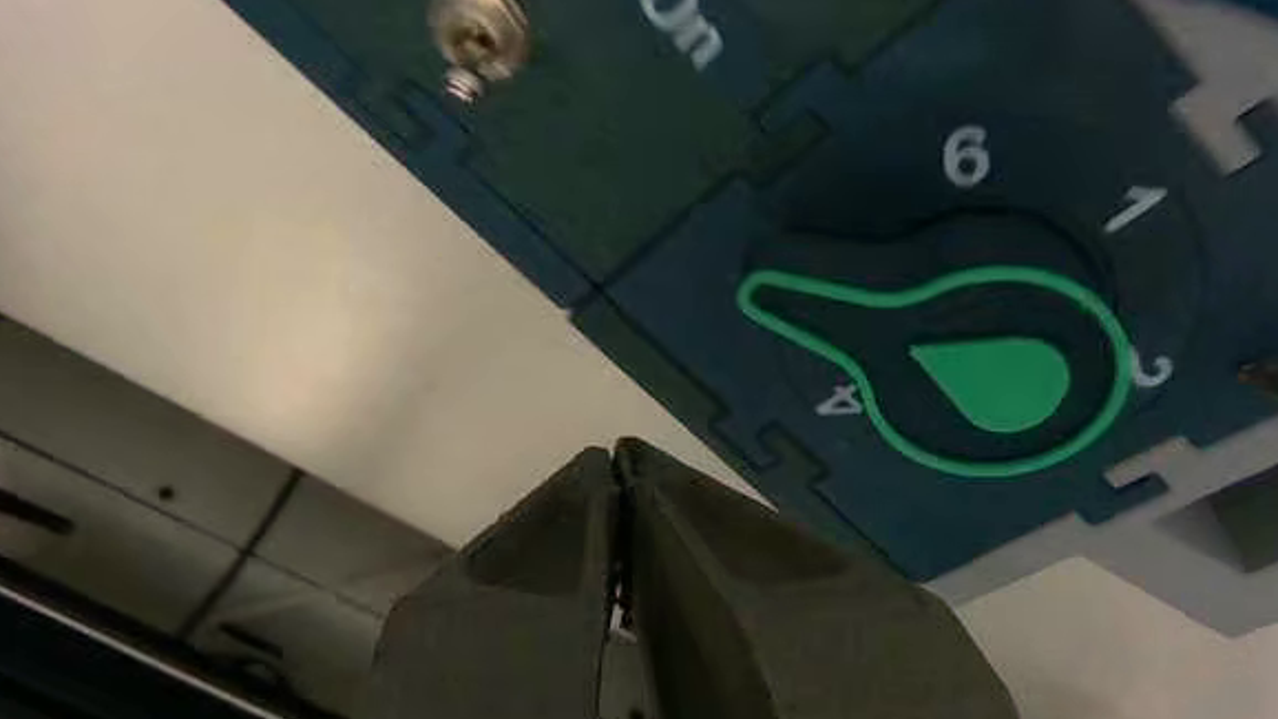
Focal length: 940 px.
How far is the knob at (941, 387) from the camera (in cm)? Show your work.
Actual span: about 4.3 cm
Endpoints: (923, 230), (952, 474)
Span in pixels = sqrt((952 - 923)^2 + (474 - 230)^2) = 246 px
Depth = focal length * actual span / span in pixels = 940 * 4.3 / 246 = 16.4 cm
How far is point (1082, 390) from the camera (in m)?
0.153
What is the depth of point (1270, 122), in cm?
14.4
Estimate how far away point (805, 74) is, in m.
0.157
